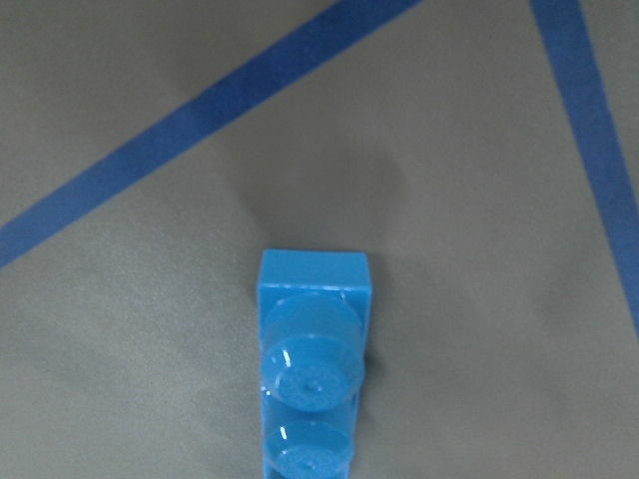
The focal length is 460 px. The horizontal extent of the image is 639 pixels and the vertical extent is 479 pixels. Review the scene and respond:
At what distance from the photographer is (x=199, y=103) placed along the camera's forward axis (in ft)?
0.395

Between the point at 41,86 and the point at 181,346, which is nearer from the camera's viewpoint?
the point at 41,86

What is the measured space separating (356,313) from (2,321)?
0.123 meters

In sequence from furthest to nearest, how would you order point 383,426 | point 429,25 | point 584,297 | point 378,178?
point 383,426
point 584,297
point 378,178
point 429,25

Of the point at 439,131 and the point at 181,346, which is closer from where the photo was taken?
the point at 439,131

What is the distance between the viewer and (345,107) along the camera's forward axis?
0.398ft

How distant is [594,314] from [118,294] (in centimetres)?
16.0

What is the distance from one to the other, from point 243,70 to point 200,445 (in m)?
0.154

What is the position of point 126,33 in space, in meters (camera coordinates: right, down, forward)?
(-0.046, -0.050, 0.111)

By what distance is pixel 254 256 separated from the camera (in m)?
0.146

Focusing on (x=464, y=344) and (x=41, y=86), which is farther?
(x=464, y=344)

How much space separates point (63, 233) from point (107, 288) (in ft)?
0.075

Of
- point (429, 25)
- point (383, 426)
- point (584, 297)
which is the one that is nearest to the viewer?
point (429, 25)

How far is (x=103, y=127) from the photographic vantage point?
0.405 ft

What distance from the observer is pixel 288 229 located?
0.140 meters

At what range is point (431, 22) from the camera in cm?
11.0

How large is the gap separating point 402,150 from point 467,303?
0.197ft

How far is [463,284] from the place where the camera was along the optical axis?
0.496 feet

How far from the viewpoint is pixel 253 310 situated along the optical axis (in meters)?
0.157

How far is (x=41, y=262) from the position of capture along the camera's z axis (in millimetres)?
147

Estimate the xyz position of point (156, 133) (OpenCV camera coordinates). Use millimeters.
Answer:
(-44, -29, 125)

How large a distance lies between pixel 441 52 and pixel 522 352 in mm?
110

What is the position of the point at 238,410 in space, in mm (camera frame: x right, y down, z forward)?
(-32, 67, 184)
